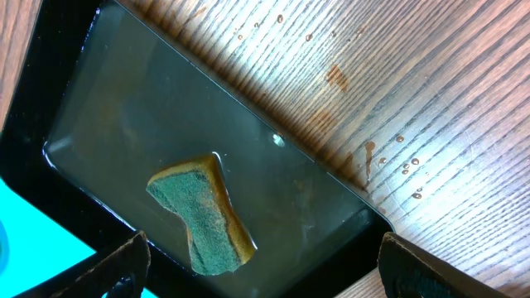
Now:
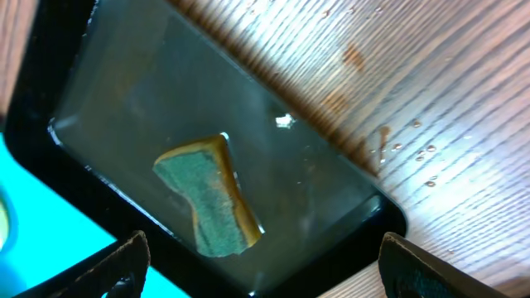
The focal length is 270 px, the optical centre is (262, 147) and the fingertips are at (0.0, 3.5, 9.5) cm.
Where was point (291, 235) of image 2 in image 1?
[284, 250]
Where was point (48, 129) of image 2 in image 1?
[42, 152]
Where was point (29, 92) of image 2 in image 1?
[23, 115]
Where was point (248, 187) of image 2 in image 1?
[241, 204]
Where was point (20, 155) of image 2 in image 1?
[12, 179]
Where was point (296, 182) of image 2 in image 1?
[286, 198]
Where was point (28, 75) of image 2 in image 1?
[22, 100]
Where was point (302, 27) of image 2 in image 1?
[287, 50]
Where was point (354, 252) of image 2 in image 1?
[346, 265]
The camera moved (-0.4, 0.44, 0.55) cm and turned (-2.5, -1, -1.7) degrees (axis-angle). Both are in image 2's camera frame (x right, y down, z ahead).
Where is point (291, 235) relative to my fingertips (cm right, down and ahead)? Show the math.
In image 1: (284, 250)
Lens distortion: small
Without the rotation = (284, 250) rotated by (2.5, 1, 1.7) degrees = (286, 238)
Shift in x = 286 − 291 = -5 px, too small to triangulate
Depth ≈ 23.1 cm
Right of the camera = (x − centre x) × depth ÷ focal length = (291 − 262) × 23.1 ÷ 270 = 2.5 cm
Down from the camera = (y − centre y) × depth ÷ focal length = (235 − 147) × 23.1 ÷ 270 = 7.5 cm
Offset = (right, down, depth) − fingertips = (2.5, 7.5, 23.1) − (0.0, 3.5, 9.5) = (2.5, 4.0, 13.6) cm
Between the fingers? no
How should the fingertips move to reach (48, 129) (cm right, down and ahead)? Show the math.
In image 1: (42, 152)
Lens distortion: small
Without the rotation = (42, 152) rotated by (2.5, 1, 1.7) degrees = (50, 134)
Shift in y = 134 − 129 = 5 px, too small to triangulate
Depth ≈ 23.8 cm
Right of the camera ≈ -19.2 cm
Down from the camera ≈ -1.6 cm
Offset = (right, down, depth) − fingertips = (-19.2, -1.6, 23.8) − (0.0, 3.5, 9.5) = (-19.2, -5.1, 14.3) cm
Between the fingers? no
